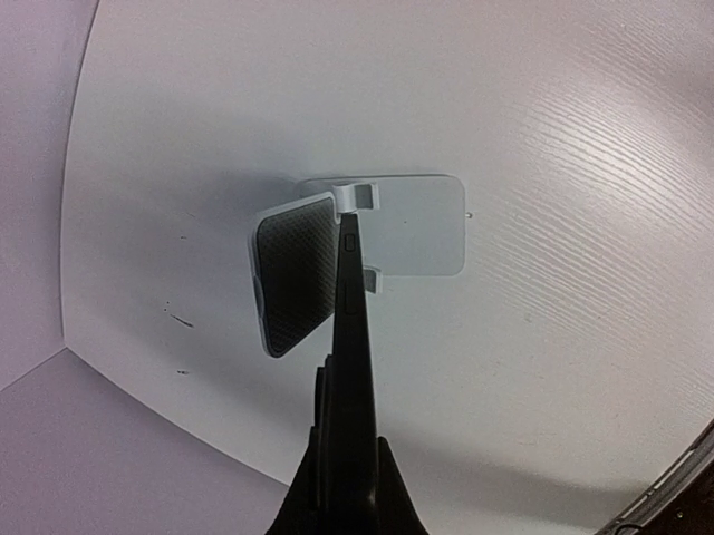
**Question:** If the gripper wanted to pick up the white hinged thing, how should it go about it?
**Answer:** Grip the raised panel gently by its edge.

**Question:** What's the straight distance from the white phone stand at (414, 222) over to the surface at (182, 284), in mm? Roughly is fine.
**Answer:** 207 millimeters

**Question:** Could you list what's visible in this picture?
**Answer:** A white hinged stand with a dark textured pad, a pale scuffed surface, and a black gripper.

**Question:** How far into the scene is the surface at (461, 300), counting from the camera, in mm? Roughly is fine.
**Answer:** 257 millimeters

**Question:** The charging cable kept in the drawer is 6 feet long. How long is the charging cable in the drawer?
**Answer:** 6 feet

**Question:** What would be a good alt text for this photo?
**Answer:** A black gripper reaches over a white hinged stand on a pale, scuffed tabletop.

